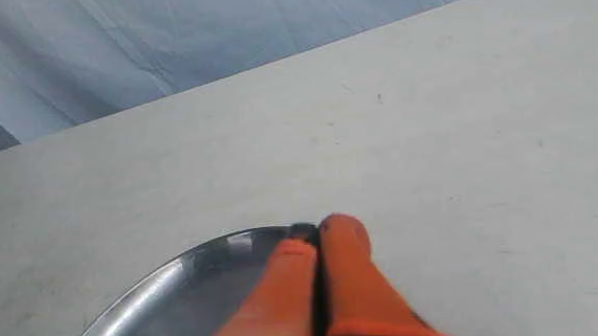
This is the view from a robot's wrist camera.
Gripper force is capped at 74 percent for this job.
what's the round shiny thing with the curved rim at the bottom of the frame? a metal bowl or dish
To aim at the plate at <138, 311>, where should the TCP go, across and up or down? Left by 13.5 cm; down by 20.5 cm
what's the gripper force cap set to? 74 percent
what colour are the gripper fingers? The gripper fingers are orange.
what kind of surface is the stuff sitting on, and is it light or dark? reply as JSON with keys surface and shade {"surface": "flat tabletop", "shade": "light"}
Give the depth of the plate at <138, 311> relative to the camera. 40.4 cm
